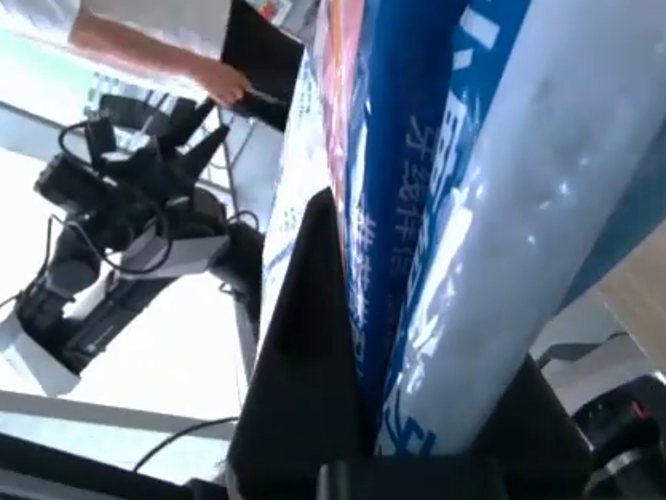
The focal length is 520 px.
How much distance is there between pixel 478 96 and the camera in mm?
54

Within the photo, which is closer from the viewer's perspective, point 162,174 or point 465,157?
point 465,157

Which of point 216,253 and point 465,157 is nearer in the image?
point 465,157

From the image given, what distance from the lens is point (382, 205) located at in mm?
70

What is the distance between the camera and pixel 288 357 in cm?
8.0

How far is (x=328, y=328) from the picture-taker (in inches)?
3.28

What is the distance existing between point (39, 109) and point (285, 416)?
339.0 cm

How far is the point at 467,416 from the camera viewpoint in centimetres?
6.5

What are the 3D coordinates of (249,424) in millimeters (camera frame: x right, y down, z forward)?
(-11, 24, 71)

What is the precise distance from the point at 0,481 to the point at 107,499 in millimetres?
83

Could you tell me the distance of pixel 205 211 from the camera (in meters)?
0.683

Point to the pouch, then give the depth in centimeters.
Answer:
(531,190), 5.1 centimeters

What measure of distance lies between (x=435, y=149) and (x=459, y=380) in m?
0.028

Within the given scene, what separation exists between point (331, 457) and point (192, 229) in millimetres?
626

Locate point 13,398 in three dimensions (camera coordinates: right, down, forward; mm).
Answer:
(-1029, 479, 1656)

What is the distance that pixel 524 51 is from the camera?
4.7cm

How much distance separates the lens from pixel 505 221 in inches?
2.10

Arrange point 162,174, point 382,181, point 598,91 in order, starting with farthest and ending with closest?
point 162,174
point 382,181
point 598,91
